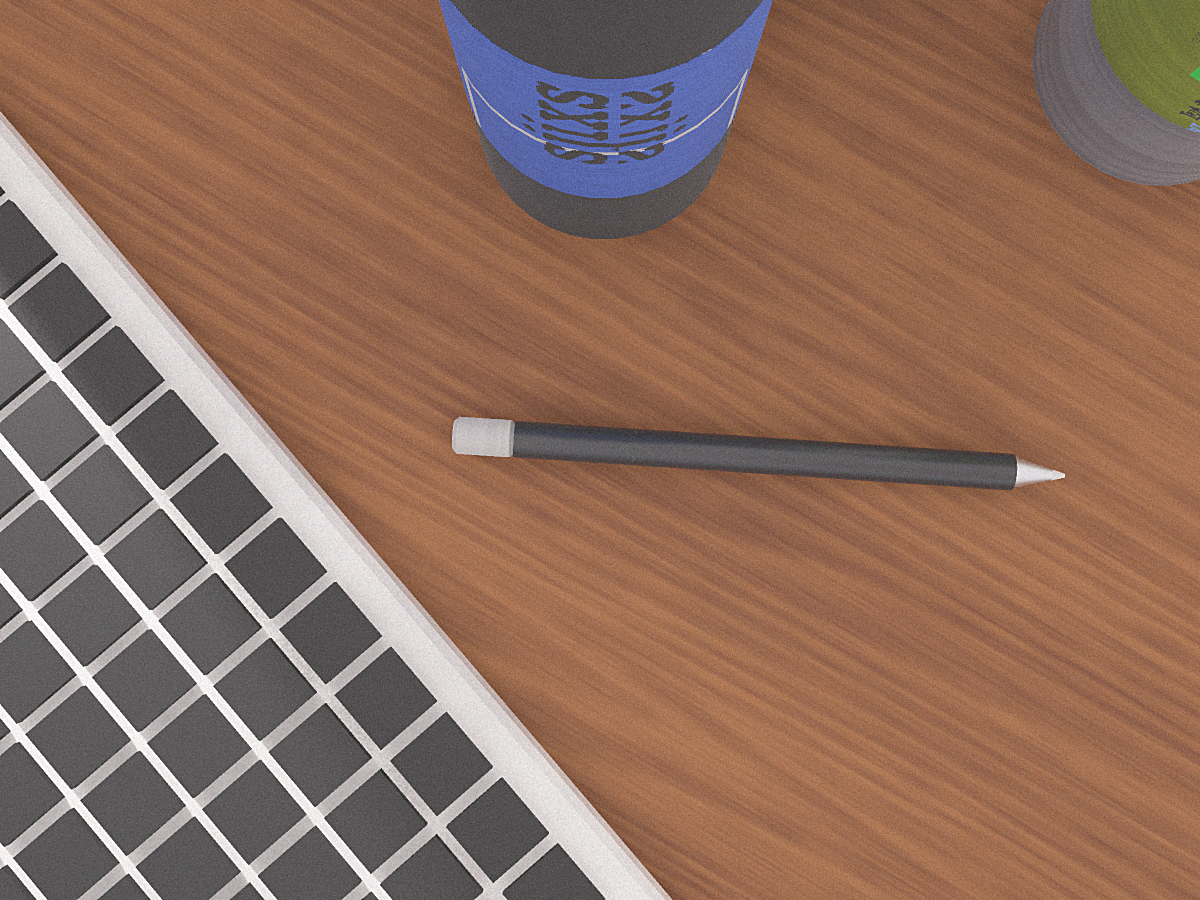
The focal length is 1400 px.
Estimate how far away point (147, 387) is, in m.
0.314
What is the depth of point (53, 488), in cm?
31.3
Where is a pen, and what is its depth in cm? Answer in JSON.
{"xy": [746, 454], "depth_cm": 32.2}
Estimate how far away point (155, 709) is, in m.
0.309
